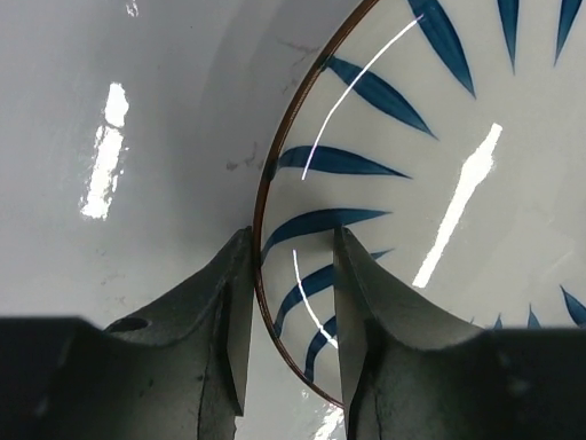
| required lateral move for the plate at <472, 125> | right |
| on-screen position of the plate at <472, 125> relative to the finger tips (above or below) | above |
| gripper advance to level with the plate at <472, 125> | 28 mm |
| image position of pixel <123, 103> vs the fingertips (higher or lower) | higher |
